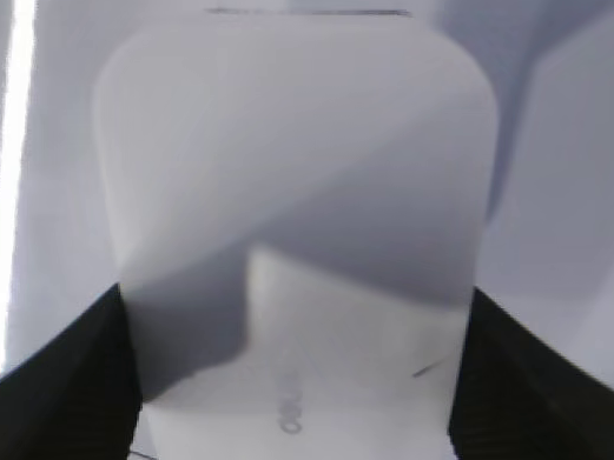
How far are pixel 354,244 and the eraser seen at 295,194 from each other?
0.5 inches.

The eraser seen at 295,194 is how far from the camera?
3.8 inches.

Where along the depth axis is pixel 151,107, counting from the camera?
3.6 inches.

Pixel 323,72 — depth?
3.4 inches.

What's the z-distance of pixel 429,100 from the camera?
3.4 inches.

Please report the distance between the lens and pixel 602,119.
7.1 inches.

